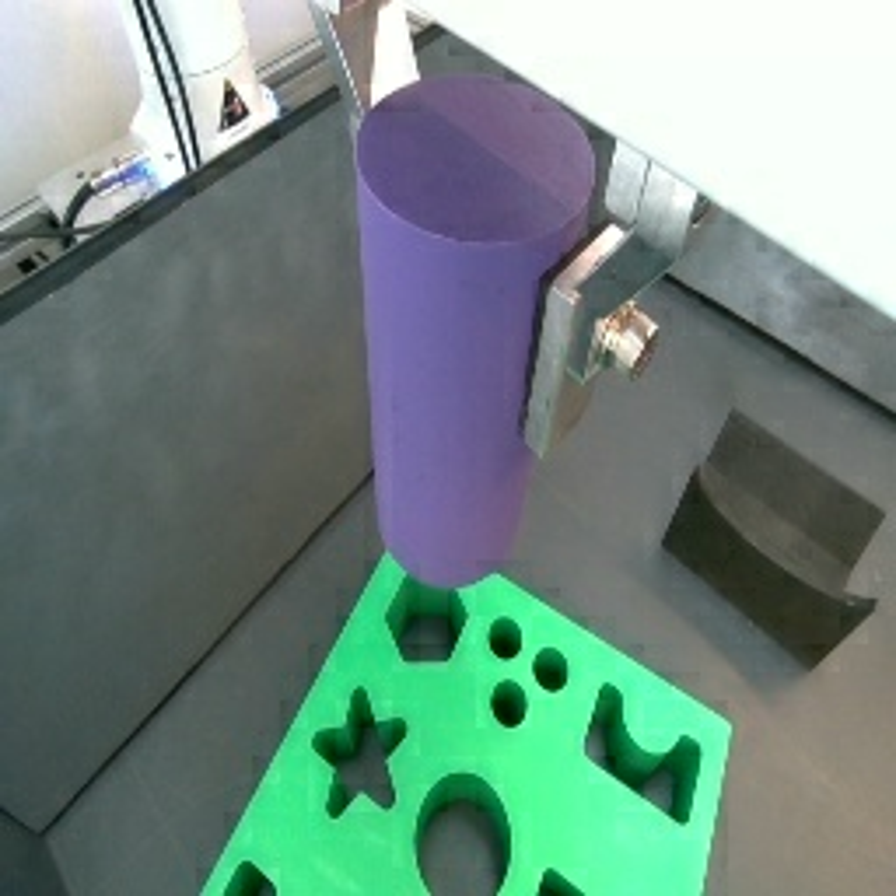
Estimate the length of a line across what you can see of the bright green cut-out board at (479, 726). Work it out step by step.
Actual span ~ 25.8 cm
Endpoints: (292, 726), (726, 726)
Span in pixels = 726 - 292 = 434 px
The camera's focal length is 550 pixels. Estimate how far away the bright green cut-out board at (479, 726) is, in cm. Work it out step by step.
Distance from the camera = focal length * actual span / span in pixels = 550 * 25.8 / 434 = 32.7 cm
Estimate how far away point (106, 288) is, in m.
0.36
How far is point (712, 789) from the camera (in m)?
0.31
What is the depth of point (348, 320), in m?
0.46
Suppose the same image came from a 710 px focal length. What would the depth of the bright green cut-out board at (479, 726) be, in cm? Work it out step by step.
Distance from the camera = focal length * actual span / span in pixels = 710 * 25.8 / 434 = 42.2 cm
